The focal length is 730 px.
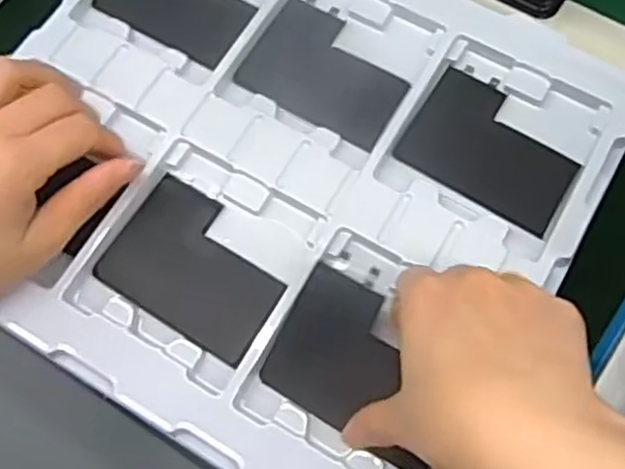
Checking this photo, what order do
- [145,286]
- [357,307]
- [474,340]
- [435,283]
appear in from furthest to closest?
[145,286] → [357,307] → [435,283] → [474,340]

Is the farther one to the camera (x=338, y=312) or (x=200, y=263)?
(x=200, y=263)

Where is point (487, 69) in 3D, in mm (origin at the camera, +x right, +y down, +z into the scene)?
(97, -92, 392)

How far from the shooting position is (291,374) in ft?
1.139

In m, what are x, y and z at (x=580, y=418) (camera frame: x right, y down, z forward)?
(0.085, 0.058, 0.229)

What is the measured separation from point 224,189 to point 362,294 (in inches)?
3.84

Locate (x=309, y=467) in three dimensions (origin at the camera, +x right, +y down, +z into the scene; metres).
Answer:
(-0.001, 0.103, 0.333)

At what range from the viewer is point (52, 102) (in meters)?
0.355

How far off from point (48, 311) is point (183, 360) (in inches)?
2.75

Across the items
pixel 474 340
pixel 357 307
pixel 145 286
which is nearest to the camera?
pixel 474 340

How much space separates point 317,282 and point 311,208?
46 millimetres

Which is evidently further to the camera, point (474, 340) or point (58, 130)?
point (58, 130)

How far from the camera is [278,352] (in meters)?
0.351

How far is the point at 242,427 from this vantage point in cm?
34.0

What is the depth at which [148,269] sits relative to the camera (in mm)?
377

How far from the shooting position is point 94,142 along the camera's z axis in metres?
0.359

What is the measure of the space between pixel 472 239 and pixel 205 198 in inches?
5.49

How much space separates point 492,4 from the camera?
1.303ft

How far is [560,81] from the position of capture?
15.05 inches

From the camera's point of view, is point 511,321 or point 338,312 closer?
point 511,321

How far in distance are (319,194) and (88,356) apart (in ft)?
0.440

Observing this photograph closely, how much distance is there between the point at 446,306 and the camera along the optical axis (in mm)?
277
